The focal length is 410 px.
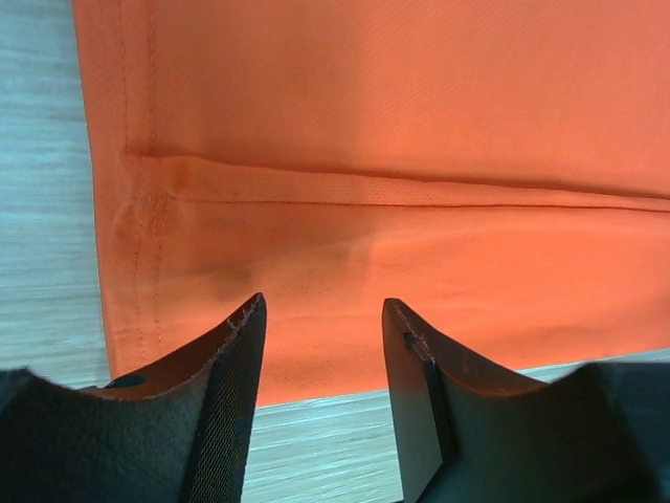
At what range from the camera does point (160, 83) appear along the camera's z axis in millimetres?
117

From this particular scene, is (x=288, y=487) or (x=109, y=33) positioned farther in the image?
(x=288, y=487)

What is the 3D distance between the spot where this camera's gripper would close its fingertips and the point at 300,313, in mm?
34

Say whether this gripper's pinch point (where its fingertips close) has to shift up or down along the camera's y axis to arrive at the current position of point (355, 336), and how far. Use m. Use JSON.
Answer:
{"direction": "down", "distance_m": 0.022}

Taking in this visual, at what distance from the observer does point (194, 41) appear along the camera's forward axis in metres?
0.11

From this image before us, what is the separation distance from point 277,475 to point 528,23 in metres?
0.25

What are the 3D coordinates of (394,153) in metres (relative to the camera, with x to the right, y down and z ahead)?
(0.022, -0.037, 0.152)

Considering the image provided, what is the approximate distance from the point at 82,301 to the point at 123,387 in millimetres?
93

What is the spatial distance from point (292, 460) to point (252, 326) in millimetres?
152

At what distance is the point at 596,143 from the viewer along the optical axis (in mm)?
179

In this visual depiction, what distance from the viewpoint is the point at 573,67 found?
6.14 inches

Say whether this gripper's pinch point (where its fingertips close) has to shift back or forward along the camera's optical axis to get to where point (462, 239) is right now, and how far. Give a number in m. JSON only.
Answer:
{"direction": "forward", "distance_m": 0.037}

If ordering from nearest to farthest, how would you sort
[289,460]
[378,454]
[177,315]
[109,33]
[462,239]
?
[109,33] → [177,315] → [462,239] → [289,460] → [378,454]

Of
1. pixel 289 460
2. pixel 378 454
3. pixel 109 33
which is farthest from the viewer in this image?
pixel 378 454

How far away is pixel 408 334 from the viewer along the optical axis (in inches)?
4.20

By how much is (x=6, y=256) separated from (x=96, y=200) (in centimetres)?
3.4

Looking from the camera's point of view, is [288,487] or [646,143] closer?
[646,143]

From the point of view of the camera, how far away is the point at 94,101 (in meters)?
0.11

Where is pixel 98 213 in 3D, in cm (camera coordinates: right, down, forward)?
(-7.6, -1.3, 13.1)

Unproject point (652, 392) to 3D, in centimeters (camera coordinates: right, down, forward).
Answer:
(2.6, 1.1, 3.4)

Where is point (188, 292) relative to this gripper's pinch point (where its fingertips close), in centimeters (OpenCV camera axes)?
(-5.3, -0.3, 0.8)

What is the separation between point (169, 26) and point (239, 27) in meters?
0.02

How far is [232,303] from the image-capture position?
0.544 feet

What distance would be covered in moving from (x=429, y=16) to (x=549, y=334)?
0.20 metres

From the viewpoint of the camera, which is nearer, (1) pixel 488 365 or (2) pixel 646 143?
(1) pixel 488 365

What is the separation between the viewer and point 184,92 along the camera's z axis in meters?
0.12

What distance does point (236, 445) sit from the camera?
0.10 metres
